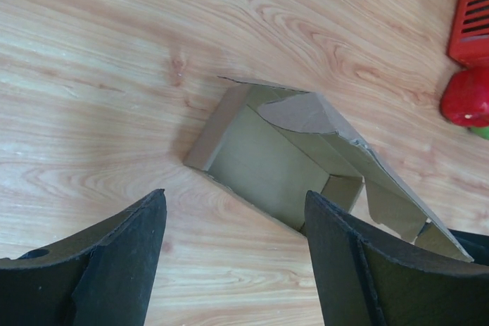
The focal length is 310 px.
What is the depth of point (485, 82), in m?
0.450
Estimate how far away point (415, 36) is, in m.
0.446
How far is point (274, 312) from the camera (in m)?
0.373
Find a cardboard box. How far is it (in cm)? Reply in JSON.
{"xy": [278, 148], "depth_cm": 34.9}
